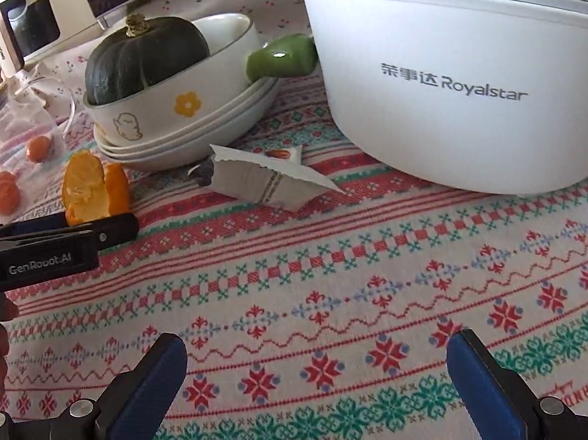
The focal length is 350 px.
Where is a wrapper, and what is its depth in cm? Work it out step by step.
Pixel: (267, 180)
Endpoints: (211, 177), (330, 179)
Apparent span = sqrt((330 - 211)^2 + (179 - 177)^2) = 119 px
Actual span: about 6.3 cm
Depth = focal length * actual span / apparent span = 350 * 6.3 / 119 = 18.5 cm
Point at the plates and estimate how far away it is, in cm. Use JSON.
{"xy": [188, 144], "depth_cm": 21.7}
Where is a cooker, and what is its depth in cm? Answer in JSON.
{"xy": [482, 59], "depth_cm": 11.6}
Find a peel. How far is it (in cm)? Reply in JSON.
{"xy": [94, 190], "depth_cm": 22.8}
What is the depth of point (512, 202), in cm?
18.0
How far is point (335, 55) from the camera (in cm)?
17.1
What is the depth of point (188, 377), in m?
0.148
